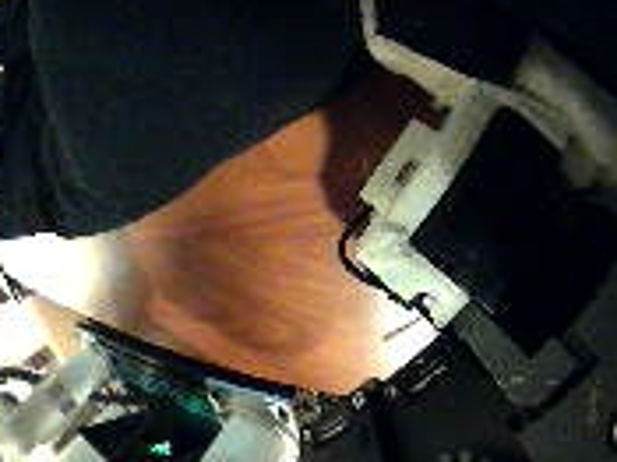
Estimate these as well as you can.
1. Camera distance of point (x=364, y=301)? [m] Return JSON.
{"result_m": 0.138}
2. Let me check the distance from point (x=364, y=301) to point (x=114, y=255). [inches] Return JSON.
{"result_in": 8.5}
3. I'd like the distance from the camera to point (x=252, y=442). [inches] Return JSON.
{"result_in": 10.9}
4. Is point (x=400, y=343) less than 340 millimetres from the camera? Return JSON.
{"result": true}
